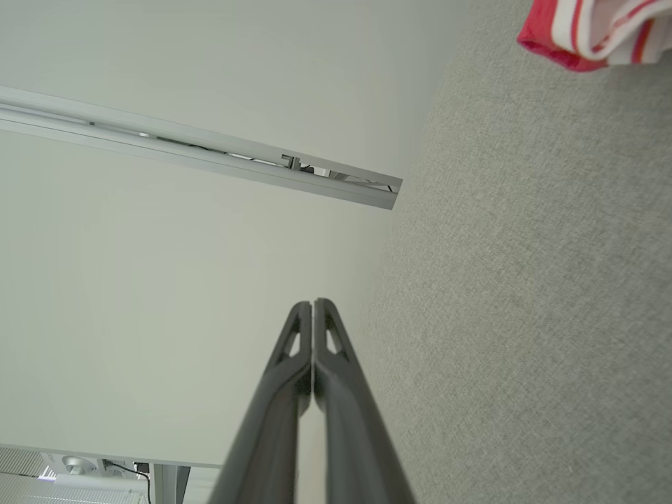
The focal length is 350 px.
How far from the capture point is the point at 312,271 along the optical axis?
2.549 ft

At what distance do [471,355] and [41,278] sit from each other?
89.7 centimetres

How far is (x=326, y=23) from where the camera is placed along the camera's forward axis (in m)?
0.601

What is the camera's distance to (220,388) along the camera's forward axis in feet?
2.881

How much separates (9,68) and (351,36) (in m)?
0.595

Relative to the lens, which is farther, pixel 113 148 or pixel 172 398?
pixel 172 398

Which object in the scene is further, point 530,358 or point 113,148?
point 113,148

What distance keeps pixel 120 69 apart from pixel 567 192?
70.2 centimetres

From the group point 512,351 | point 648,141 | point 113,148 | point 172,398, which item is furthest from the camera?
point 172,398

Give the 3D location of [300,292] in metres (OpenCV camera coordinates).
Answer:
(-0.083, 0.092, 0.786)

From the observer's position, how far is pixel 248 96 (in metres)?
0.632

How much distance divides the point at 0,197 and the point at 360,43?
75.7 cm

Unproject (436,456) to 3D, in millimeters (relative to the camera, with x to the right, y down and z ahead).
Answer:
(64, 130, 214)

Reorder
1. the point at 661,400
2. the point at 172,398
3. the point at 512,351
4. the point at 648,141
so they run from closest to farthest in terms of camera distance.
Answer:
the point at 661,400 → the point at 648,141 → the point at 512,351 → the point at 172,398

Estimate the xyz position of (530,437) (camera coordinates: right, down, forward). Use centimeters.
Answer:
(9.0, 8.5, 15.8)

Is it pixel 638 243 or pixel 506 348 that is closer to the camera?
pixel 638 243

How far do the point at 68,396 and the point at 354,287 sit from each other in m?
0.821

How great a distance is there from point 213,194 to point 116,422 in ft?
2.390

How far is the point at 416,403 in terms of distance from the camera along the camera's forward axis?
249 millimetres

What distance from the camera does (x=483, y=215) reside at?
232mm

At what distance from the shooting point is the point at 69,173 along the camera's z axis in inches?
25.28

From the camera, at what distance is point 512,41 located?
0.831 ft

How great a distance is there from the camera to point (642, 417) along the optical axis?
0.122m
